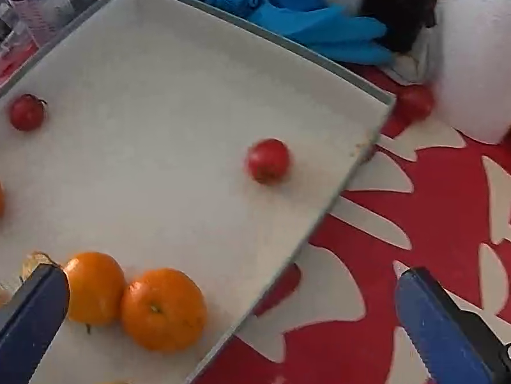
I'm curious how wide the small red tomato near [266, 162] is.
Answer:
2.2 cm
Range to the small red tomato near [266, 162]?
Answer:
About 19.3 cm.
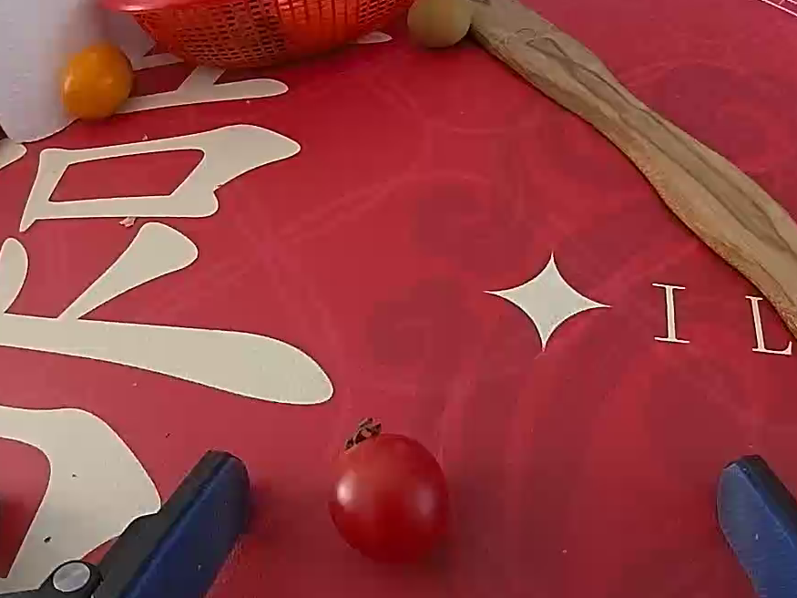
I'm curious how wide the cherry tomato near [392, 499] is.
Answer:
2.0 cm
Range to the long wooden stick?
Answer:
About 14.6 cm.
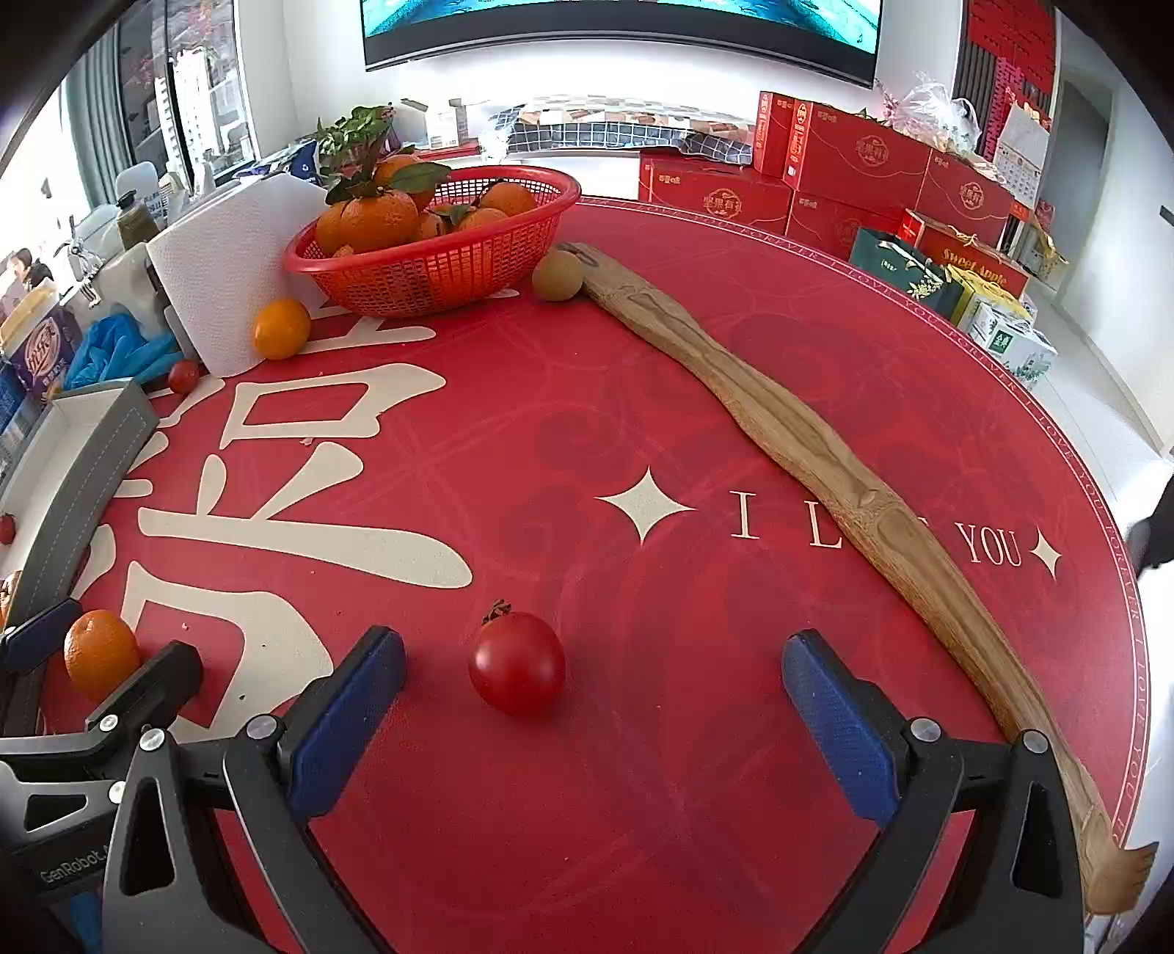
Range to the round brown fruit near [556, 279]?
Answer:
About 19.8 cm.
